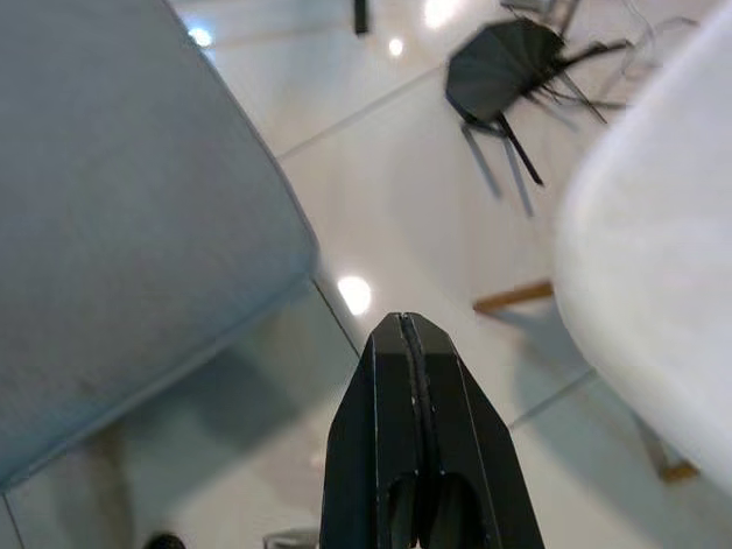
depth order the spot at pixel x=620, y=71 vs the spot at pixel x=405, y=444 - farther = the spot at pixel x=620, y=71
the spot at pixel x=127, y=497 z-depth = 82.8 centimeters
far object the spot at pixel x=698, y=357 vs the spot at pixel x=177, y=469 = the spot at pixel x=177, y=469
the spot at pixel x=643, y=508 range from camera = 79.3 centimeters
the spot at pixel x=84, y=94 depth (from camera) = 45.8 centimeters
